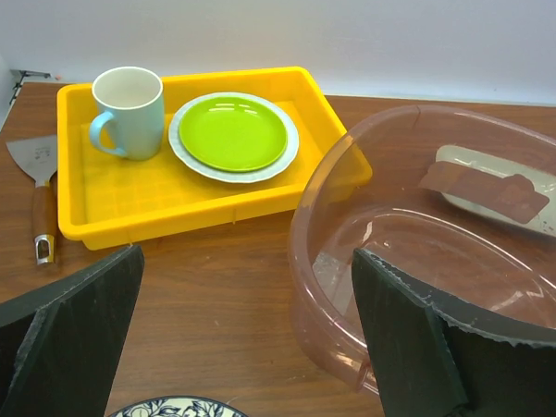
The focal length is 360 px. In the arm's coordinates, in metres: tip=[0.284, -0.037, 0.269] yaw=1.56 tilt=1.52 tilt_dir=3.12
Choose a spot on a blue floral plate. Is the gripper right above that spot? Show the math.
Blue floral plate: pixel (187, 402)
Where the gripper would land: (224, 388)
Error right in the image ≈ -0.032 m
Error up in the image ≈ -0.018 m
Image right, in the arm's axes = (cos(yaw), sin(yaw)) = (cos(1.56), sin(1.56)) = (0.011, 1.000)
Image up, in the arm's axes = (-sin(yaw), cos(yaw)) = (-1.000, 0.011)
Move = error right * image right + error up * image up = -0.032 * (0.011, 1.000) + (-0.018) * (-1.000, 0.011) = (0.018, -0.032) m
Target = tip + move = (0.284, -0.037) + (0.018, -0.032) = (0.302, -0.069) m
Length of the move = sqrt(0.018^2 + (-0.032)^2) = 0.037 m
Lined up (within 0.02 m)? 0.037 >= 0.02, so no
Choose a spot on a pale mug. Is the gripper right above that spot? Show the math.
Pale mug: pixel (127, 93)
Where the gripper would land: (224, 388)
Error right in the image ≈ -0.147 m
Error up in the image ≈ 0.320 m
Image right, in the arm's axes = (cos(yaw), sin(yaw)) = (cos(1.56), sin(1.56)) = (0.011, 1.000)
Image up, in the arm's axes = (-sin(yaw), cos(yaw)) = (-1.000, 0.011)
Move = error right * image right + error up * image up = -0.147 * (0.011, 1.000) + 0.320 * (-1.000, 0.011) = (-0.322, -0.143) m
Target = tip + move = (0.284, -0.037) + (-0.322, -0.143) = (-0.038, -0.180) m
Length of the move = sqrt((-0.322)^2 + (-0.143)^2) = 0.352 m
Lined up (within 0.02 m)? 0.352 >= 0.02, so no
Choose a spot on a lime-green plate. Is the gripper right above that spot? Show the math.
Lime-green plate: pixel (234, 134)
Where the gripper would land: (224, 388)
Error right in the image ≈ -0.006 m (as if seen from straight overhead; perspective puts the point's pixel right of the landing spot)
Error up in the image ≈ 0.317 m
Image right, in the arm's axes = (cos(yaw), sin(yaw)) = (cos(1.56), sin(1.56)) = (0.011, 1.000)
Image up, in the arm's axes = (-sin(yaw), cos(yaw)) = (-1.000, 0.011)
Move = error right * image right + error up * image up = -0.006 * (0.011, 1.000) + 0.317 * (-1.000, 0.011) = (-0.317, -0.003) m
Target = tip + move = (0.284, -0.037) + (-0.317, -0.003) = (-0.033, -0.040) m
Length of the move = sqrt((-0.317)^2 + (-0.003)^2) = 0.317 m
Lined up (within 0.02 m)? 0.317 >= 0.02, so no
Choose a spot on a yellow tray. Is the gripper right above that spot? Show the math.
Yellow tray: pixel (117, 200)
Where the gripper would land: (224, 388)
Error right in the image ≈ -0.149 m
Error up in the image ≈ 0.211 m
Image right, in the arm's axes = (cos(yaw), sin(yaw)) = (cos(1.56), sin(1.56)) = (0.011, 1.000)
Image up, in the arm's axes = (-sin(yaw), cos(yaw)) = (-1.000, 0.011)
Move = error right * image right + error up * image up = -0.149 * (0.011, 1.000) + 0.211 * (-1.000, 0.011) = (-0.213, -0.147) m
Target = tip + move = (0.284, -0.037) + (-0.213, -0.147) = (0.071, -0.184) m
Length of the move = sqrt((-0.213)^2 + (-0.147)^2) = 0.259 m
Lined up (within 0.02 m)? 0.259 >= 0.02, so no
